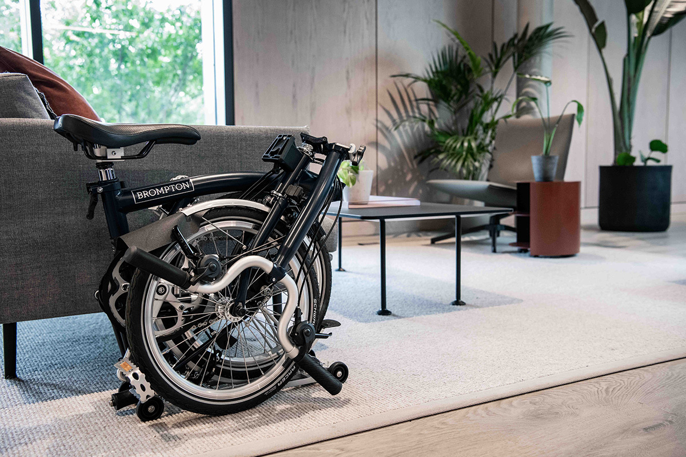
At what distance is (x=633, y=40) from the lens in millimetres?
5410

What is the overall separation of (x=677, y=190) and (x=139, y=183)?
7.02 metres

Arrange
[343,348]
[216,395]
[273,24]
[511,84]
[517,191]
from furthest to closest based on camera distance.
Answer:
1. [511,84]
2. [273,24]
3. [517,191]
4. [343,348]
5. [216,395]

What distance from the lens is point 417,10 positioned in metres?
5.18

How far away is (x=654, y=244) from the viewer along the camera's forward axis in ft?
14.0

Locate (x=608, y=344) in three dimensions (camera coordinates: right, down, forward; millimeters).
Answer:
(841, 367, 1882)

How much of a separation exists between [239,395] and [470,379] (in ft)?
2.02

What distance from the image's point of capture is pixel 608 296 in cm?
259

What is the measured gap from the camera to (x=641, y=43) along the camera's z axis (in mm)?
4973

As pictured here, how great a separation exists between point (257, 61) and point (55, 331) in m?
2.95

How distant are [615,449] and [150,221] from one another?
1261mm

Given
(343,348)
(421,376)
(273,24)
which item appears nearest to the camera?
(421,376)

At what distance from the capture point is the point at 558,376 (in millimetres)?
1575

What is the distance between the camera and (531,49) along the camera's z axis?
196 inches

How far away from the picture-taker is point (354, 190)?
280cm

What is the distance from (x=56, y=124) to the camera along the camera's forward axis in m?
1.25

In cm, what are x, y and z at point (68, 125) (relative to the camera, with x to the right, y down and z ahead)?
(-56, -21, 122)

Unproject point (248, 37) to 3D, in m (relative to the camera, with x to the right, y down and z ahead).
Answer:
(-0.71, -1.45, 4.50)

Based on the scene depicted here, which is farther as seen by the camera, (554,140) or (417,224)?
(417,224)

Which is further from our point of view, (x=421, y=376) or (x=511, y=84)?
(x=511, y=84)

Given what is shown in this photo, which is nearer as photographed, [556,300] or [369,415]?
[369,415]

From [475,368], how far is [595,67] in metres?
5.49

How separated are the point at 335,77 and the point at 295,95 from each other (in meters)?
0.39
